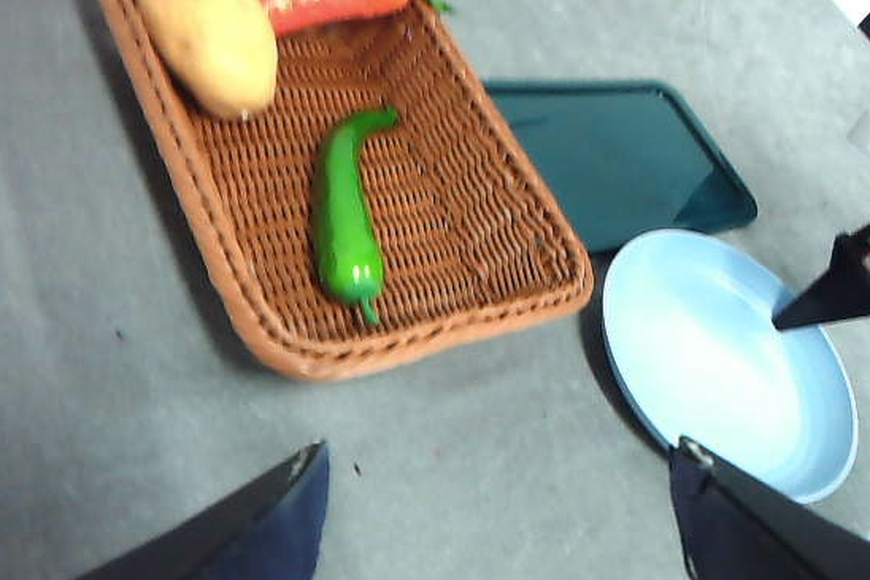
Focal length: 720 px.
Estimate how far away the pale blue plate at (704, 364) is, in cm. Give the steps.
True span: about 19.0 cm
Opposite edges: (604, 305), (854, 411)
Apparent span = sqrt((854 - 604)^2 + (411 - 305)^2) = 272 px
Depth = focal length * true span / apparent span = 720 * 19.0 / 272 = 50.3 cm
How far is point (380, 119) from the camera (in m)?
0.438
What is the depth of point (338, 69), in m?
0.465
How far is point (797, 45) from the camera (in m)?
0.859
